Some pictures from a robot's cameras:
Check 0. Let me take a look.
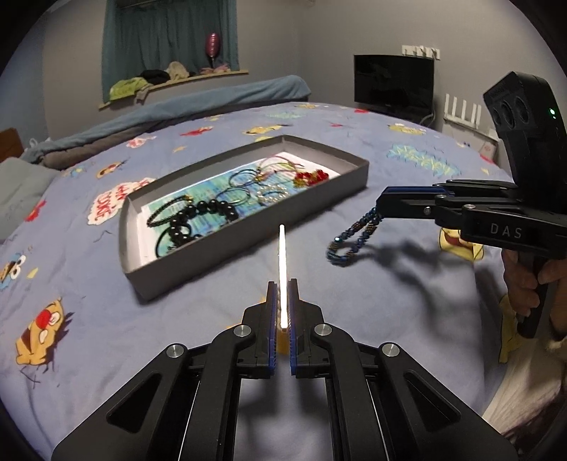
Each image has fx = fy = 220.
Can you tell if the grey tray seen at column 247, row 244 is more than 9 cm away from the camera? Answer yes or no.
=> yes
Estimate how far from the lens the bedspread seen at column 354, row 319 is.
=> around 14.0 cm
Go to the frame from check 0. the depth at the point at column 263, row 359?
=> around 6.7 cm
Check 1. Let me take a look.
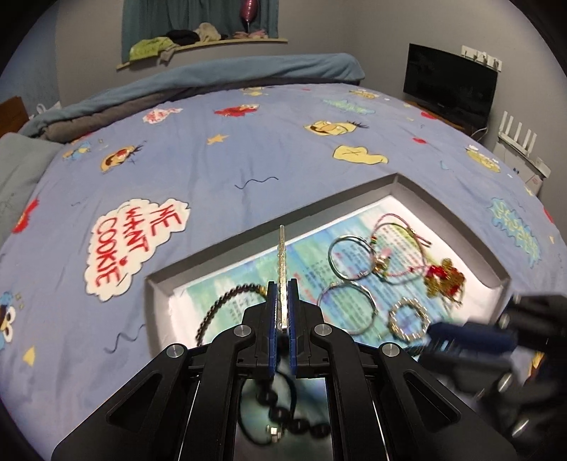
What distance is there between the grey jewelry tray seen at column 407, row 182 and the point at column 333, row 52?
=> around 249.2 cm
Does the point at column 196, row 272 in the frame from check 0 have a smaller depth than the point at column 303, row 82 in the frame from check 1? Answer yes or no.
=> yes
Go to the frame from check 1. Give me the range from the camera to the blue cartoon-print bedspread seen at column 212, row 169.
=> around 30.9 cm
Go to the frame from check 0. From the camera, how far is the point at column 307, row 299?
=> around 15.3 cm
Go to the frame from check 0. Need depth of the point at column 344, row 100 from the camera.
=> around 175.5 cm
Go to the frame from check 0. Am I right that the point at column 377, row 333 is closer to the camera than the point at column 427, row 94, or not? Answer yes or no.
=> yes
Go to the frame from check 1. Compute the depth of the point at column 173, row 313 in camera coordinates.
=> around 16.0 cm
